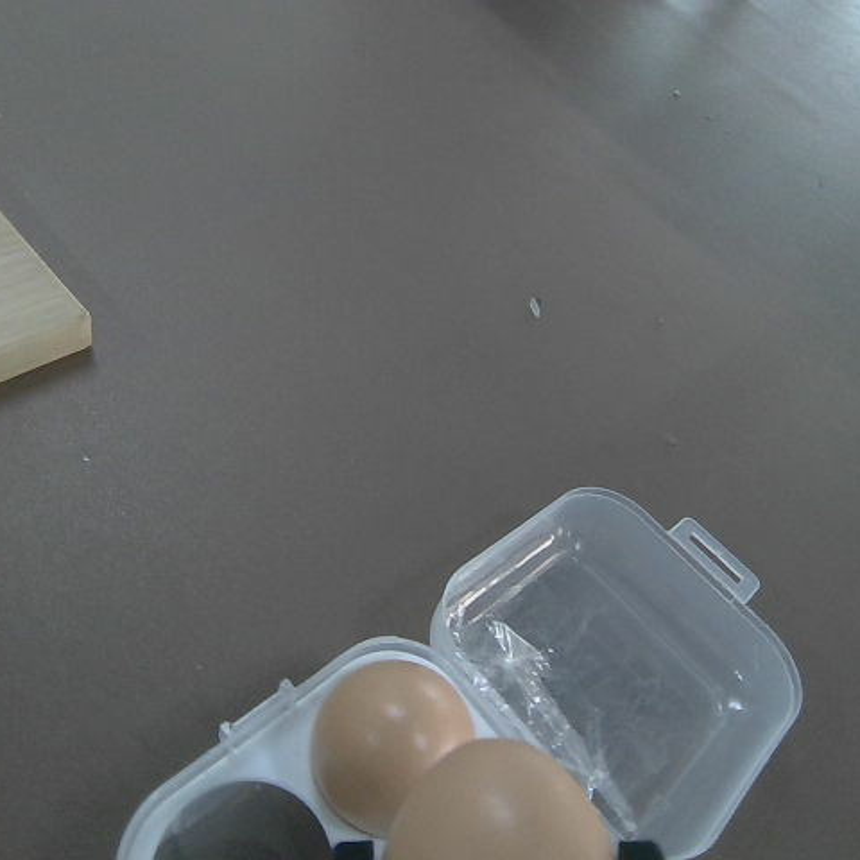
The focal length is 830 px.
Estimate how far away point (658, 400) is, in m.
0.39
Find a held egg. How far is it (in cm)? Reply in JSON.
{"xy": [491, 812], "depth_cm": 14.9}
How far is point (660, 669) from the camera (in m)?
0.29
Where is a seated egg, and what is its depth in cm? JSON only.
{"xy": [387, 731], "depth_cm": 19.6}
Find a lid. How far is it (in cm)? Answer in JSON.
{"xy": [626, 672], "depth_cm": 28.9}
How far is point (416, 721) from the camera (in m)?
0.20
